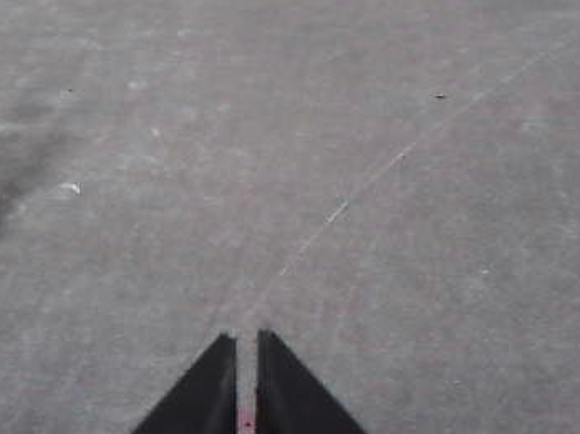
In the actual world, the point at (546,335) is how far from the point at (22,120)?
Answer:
about 29.4cm
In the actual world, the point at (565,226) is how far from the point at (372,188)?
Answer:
about 8.8cm
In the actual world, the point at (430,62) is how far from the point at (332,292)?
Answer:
about 23.0cm
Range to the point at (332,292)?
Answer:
about 30.7cm
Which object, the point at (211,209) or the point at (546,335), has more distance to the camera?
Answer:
the point at (211,209)
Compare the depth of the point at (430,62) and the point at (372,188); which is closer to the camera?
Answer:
the point at (372,188)
